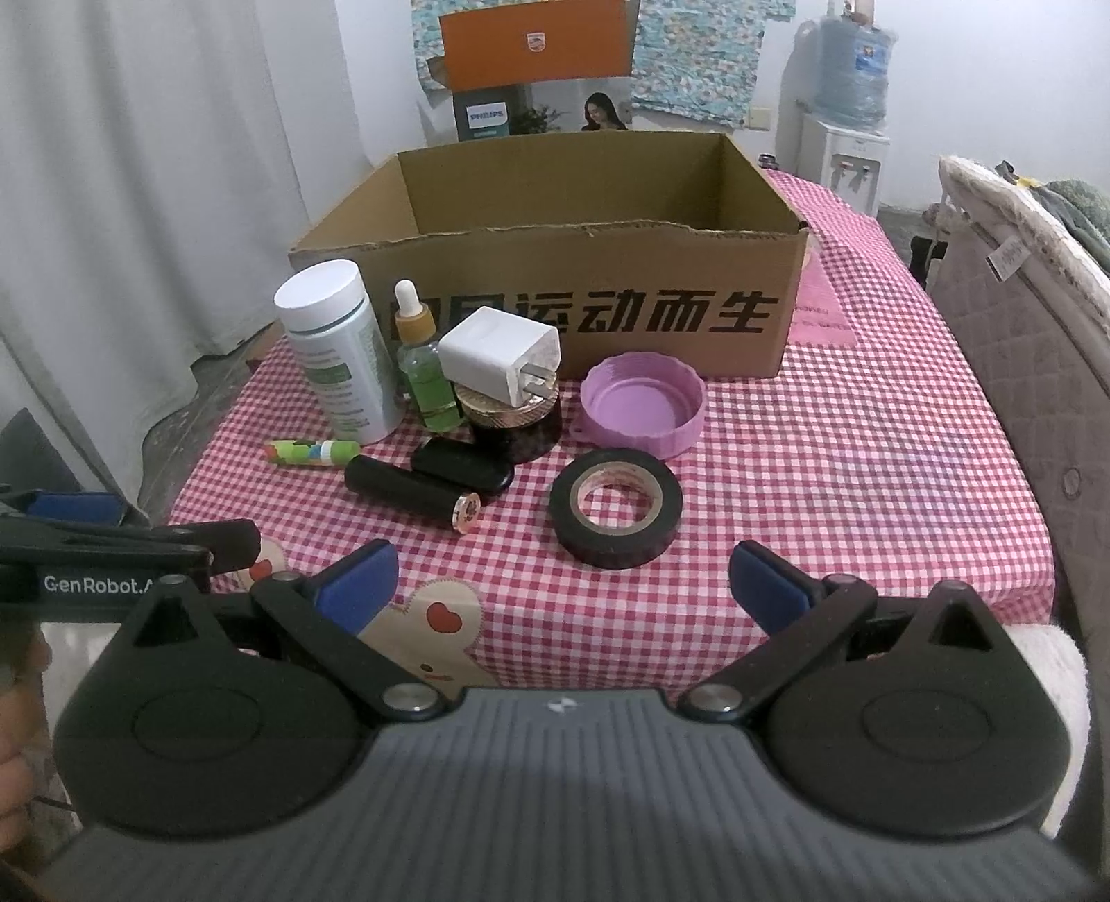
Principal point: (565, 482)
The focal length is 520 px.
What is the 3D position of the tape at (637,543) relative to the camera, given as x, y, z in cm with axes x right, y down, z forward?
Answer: (3.5, 5.4, 24.0)
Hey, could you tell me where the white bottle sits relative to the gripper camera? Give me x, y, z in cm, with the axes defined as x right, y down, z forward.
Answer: (-12.5, -6.2, 25.0)
